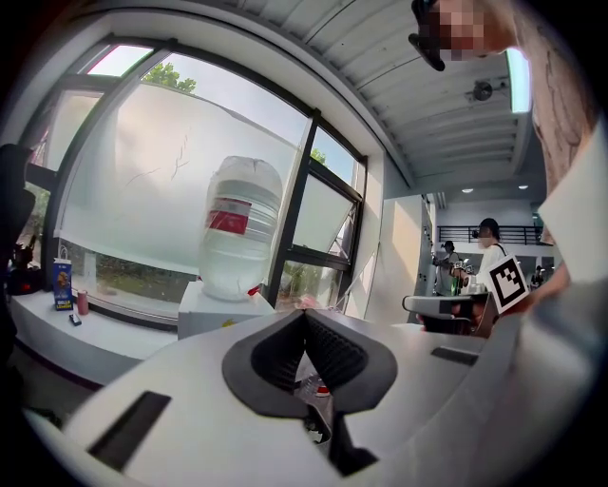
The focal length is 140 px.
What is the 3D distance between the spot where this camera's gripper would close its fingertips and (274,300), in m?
0.974

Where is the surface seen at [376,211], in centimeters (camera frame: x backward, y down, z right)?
(-147.0, -32.0, 80.7)

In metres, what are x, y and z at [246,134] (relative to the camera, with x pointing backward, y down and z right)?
(-0.894, -0.798, -0.429)

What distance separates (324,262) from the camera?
1309 millimetres

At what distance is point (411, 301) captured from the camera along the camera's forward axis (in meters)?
0.187

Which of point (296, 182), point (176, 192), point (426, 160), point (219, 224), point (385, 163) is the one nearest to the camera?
point (219, 224)

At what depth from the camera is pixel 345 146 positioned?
5.036ft

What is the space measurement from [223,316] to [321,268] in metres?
1.246

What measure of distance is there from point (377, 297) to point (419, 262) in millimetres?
506

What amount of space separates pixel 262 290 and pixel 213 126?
1250mm

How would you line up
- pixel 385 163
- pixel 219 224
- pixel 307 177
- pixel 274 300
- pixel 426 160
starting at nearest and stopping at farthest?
pixel 219 224, pixel 274 300, pixel 307 177, pixel 385 163, pixel 426 160

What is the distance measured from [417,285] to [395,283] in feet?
0.651

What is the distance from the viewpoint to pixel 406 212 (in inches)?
47.35

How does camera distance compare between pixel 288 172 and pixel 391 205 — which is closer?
pixel 288 172

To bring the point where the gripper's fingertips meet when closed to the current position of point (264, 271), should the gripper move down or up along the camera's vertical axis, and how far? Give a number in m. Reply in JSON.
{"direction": "down", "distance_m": 0.055}

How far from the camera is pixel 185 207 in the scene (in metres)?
0.717

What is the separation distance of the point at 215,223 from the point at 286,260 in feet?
2.417

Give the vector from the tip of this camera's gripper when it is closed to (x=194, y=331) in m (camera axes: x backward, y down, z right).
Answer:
(-0.170, 0.182, -0.290)

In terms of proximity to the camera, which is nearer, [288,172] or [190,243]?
[190,243]

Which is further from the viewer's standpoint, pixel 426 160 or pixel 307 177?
pixel 426 160

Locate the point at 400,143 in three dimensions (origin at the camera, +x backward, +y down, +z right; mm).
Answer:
(-1579, -1387, 1376)

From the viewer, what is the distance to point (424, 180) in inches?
79.82

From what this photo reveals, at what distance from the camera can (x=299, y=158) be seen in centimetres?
112.1

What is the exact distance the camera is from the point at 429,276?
1.398m

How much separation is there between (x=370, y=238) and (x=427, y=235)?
25.20 inches

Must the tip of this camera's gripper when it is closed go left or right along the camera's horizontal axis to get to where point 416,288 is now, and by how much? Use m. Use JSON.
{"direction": "right", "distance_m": 0.986}

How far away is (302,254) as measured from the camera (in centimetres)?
115.2
